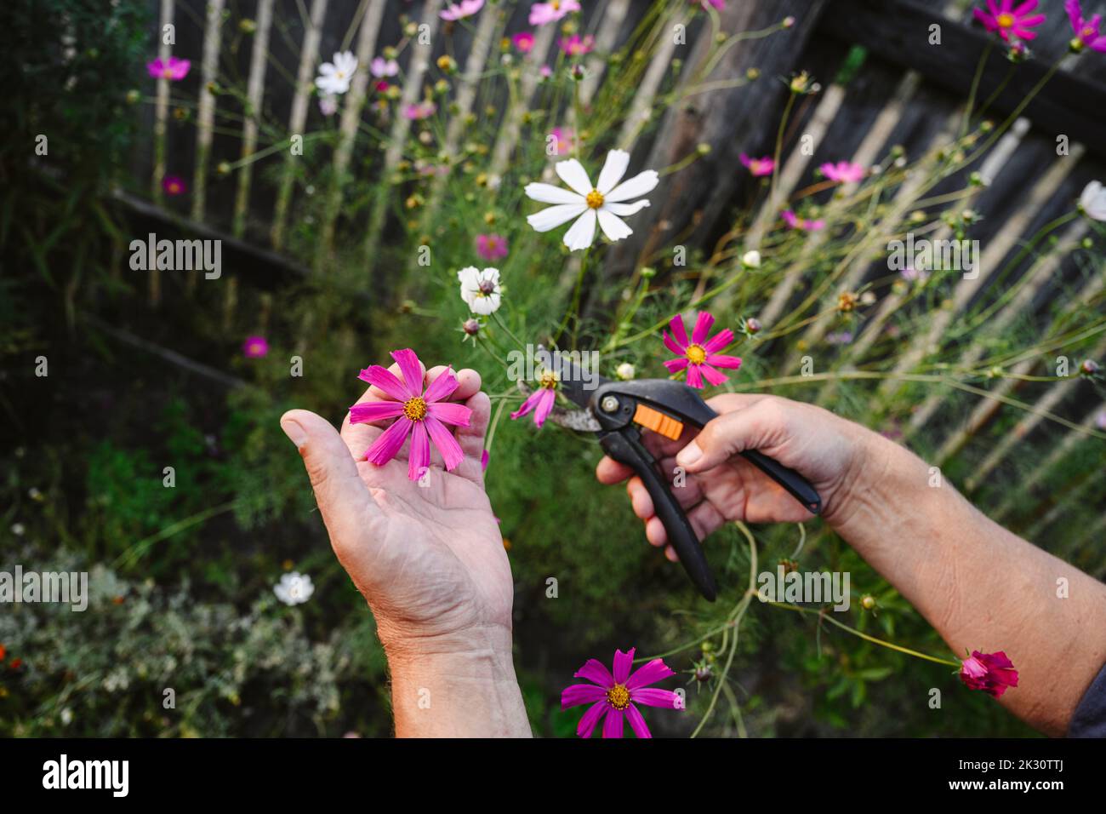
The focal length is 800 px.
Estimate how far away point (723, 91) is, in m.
0.693
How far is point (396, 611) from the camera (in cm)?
41.0
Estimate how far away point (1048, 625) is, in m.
0.484
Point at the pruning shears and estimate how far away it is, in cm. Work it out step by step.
Position in the image: (663, 420)
Opposite edges: (550, 356), (818, 513)
Span in the image = sqrt((818 - 550)^2 + (513 - 356)^2) = 311 px
Physical span ≈ 19.0 cm
Distance = focal length * physical span / span in the image = 800 * 19.0 / 311 = 48.9 cm
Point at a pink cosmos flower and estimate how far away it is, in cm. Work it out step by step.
Position in the image: (413, 415)
Opposite edges: (379, 364), (447, 468)
Span in the image = sqrt((447 - 379)^2 + (468 - 364)^2) = 124 px
Physical span ≈ 6.6 cm
Distance = focal length * physical span / span in the image = 800 * 6.6 / 124 = 42.6 cm
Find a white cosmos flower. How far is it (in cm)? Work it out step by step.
Position in the image: (590, 201)
Opposite edges: (527, 220), (657, 180)
Span in the image = sqrt((657 - 527)^2 + (220 - 180)^2) = 136 px
Physical span ≈ 7.6 cm
Distance = focal length * physical span / span in the image = 800 * 7.6 / 136 = 44.7 cm
